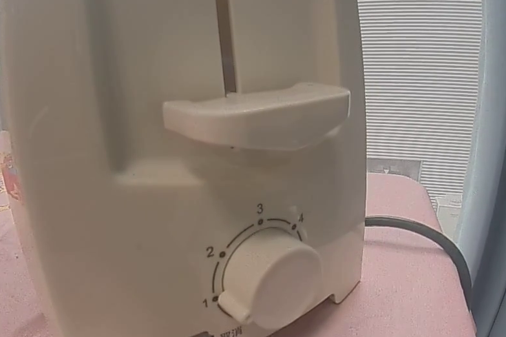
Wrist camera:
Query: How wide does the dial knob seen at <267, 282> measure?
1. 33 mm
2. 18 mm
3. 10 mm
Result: 1
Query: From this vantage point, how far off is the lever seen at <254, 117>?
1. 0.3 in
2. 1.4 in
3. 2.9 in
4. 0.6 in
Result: 3
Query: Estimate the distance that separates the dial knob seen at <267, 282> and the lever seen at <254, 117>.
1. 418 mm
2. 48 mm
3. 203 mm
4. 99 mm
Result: 2
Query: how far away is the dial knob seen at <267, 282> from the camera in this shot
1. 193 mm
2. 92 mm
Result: 2
